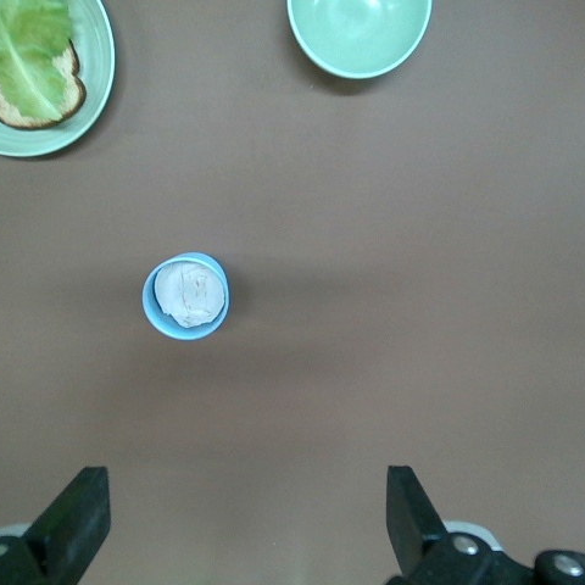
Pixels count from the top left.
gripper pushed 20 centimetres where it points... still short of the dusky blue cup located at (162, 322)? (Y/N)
Y
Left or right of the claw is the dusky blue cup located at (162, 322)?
left
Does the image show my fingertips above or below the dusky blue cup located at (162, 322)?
below
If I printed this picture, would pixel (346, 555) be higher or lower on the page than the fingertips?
lower
